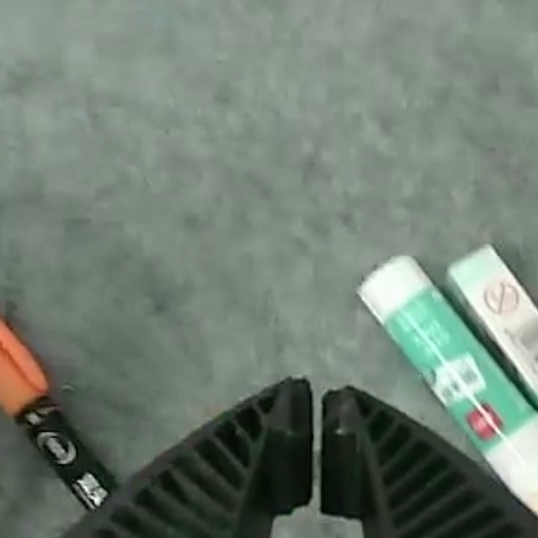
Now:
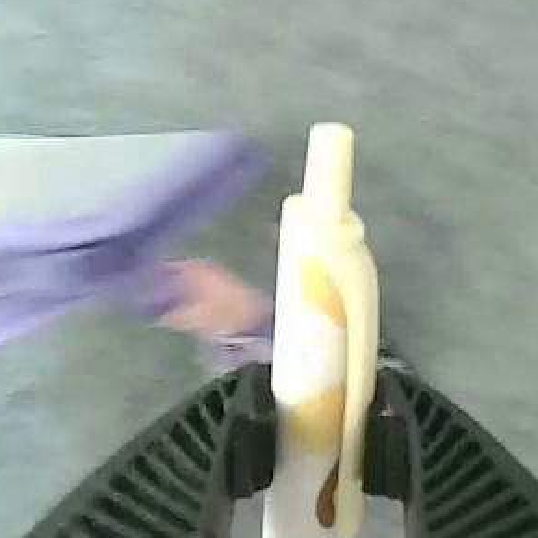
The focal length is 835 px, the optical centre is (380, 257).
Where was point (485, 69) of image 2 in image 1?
[221, 85]
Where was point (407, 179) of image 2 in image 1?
[126, 227]
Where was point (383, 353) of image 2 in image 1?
[94, 461]
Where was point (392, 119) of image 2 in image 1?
[105, 154]
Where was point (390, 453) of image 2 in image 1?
on the gripper
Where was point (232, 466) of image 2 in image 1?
on the gripper
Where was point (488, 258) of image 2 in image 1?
[234, 320]
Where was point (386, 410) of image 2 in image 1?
on the gripper
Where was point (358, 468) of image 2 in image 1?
moved
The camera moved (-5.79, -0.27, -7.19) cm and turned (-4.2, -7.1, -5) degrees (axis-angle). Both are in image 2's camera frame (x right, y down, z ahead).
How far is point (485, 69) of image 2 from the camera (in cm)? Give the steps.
Same point in image 1: (221, 85)
Lens distortion: small
Without the rotation = (221, 85) rotated by (4.2, 7.1, 5) degrees = (342, 14)
Shift in x = 342 − 485 = -143 px
Pixels from centre = 342 − 380 = -38 px
Depth = (focal length × move right − pixels from centre × move ahead) ÷ shift = (835 × (-5.79) − (-38) × (-7.19)) ÷ (-143) = (-4834.65 − 273.22) ÷ (-143) = -5107.87 ÷ (-143) = 35.7 cm
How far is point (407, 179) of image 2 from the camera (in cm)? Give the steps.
Same point in image 1: (126, 227)
Lens distortion: small
Without the rotation = (126, 227) rotated by (4.2, 7.1, 5) degrees = (240, 150)
Shift in x = 240 − 407 = -167 px
Pixels from centre = 240 − 380 = -140 px
Depth = (focal length × move right − pixels from centre × move ahead) ÷ shift = (835 × (-5.79) − (-140) × (-7.19)) ÷ (-167) = (-4834.65 − 1006.6) ÷ (-167) = -5841.25 ÷ (-167) = 35.0 cm
